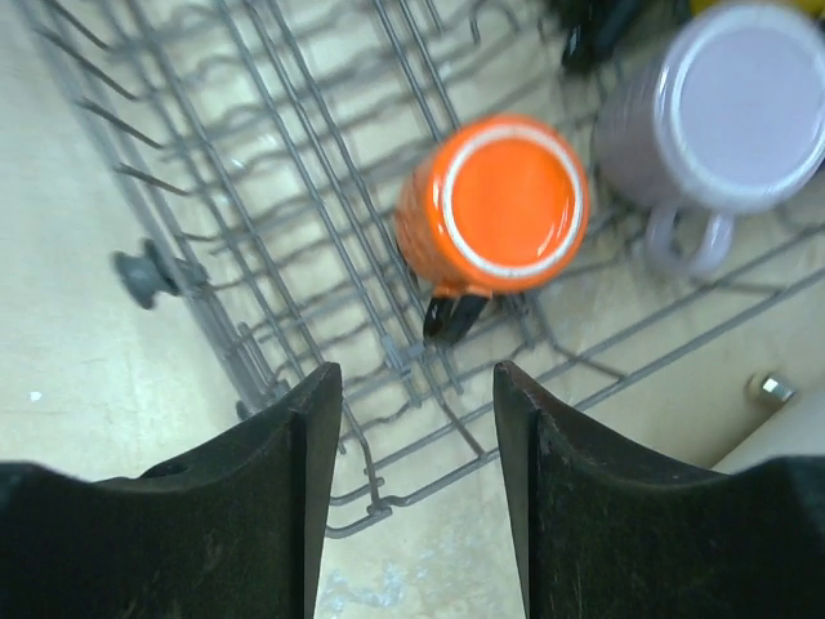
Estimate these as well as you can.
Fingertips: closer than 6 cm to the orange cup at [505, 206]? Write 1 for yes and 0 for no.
0
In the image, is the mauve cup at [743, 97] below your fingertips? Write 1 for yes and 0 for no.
0
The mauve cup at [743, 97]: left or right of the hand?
Right
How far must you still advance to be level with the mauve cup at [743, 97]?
15.9 cm
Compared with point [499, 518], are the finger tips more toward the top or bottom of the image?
Top
